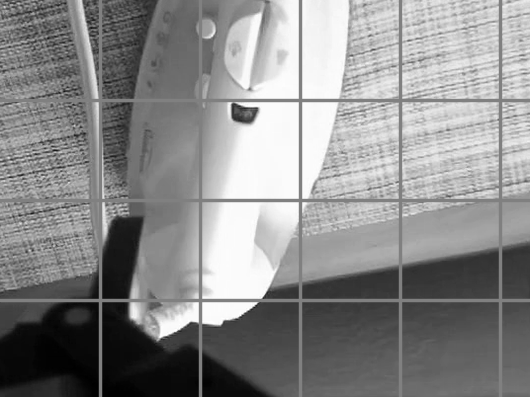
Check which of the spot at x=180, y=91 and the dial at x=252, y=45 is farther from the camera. the spot at x=180, y=91
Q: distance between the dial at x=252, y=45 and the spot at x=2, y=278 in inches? 11.4 inches
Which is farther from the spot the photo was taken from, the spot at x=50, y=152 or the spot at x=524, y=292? the spot at x=524, y=292
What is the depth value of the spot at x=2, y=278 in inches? 19.1 inches
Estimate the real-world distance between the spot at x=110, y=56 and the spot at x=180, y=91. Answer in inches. 2.7 inches
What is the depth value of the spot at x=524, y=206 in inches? 18.4 inches
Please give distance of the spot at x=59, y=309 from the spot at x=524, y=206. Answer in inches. 15.8 inches
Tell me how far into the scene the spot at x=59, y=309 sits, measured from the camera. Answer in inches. 4.5 inches
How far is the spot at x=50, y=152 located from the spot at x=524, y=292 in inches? 14.2 inches
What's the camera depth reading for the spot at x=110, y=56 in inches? 16.3 inches
